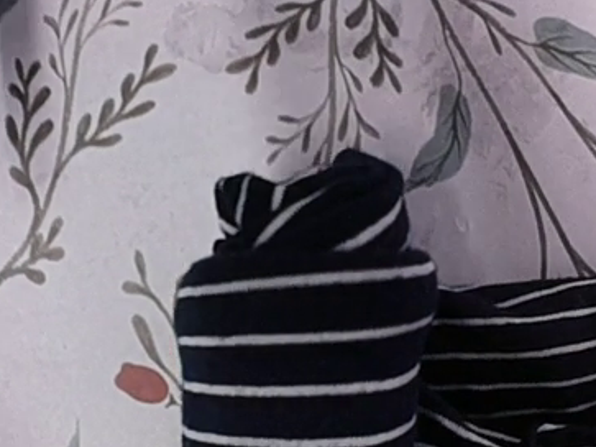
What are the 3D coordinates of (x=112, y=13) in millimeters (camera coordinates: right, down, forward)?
(-40, -46, 112)

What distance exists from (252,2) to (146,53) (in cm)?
2.5

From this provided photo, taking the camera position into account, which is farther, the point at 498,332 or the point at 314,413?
the point at 498,332

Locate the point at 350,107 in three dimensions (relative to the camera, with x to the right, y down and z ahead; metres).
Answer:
(0.011, -0.023, 0.110)

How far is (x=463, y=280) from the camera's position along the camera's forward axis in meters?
0.105

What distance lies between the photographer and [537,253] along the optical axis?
10.7 cm

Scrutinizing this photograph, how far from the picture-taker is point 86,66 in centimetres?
11.0

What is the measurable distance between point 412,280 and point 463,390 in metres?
0.042

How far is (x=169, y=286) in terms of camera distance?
10.3cm

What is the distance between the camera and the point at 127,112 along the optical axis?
0.355 ft

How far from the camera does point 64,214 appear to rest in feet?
0.344

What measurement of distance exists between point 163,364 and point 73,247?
1.14 inches

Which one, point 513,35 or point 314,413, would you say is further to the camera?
point 513,35

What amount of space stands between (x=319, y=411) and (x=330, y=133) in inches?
2.43

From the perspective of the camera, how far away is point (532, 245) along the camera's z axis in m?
0.107

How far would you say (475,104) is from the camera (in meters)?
0.111

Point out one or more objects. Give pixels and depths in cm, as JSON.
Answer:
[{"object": "flower-printed table", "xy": [77, 56], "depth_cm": 11.0}]
